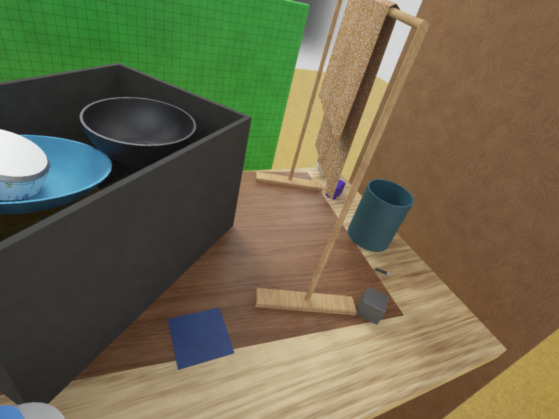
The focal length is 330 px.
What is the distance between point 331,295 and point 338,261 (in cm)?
9.6

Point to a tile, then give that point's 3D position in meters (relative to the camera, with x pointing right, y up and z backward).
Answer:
(199, 337), at (-0.106, -0.170, -0.436)

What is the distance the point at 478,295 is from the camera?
25.80 inches

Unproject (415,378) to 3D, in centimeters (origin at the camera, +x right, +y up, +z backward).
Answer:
(19.0, -23.6, -46.0)

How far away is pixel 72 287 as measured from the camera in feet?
1.00

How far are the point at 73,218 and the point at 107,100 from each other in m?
0.27

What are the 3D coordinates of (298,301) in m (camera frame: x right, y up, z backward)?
(0.028, -0.141, -0.505)

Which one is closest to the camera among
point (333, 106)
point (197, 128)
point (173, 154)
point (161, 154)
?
point (173, 154)

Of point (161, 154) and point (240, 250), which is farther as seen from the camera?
point (240, 250)

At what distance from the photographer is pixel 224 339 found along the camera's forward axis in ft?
1.45

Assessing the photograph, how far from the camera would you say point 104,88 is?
0.54 m

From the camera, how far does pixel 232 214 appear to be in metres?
0.60

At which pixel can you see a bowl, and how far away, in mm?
[137, 129], 506 mm

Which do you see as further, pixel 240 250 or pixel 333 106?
pixel 240 250

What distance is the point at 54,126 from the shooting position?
0.49 m

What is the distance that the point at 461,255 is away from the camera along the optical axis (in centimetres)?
68.1

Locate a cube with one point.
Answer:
(372, 305)

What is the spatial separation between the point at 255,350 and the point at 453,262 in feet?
1.59

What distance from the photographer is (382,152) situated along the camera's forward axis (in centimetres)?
85.2

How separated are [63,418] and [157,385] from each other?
13.5 centimetres

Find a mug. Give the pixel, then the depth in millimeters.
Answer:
[379,215], 605 millimeters
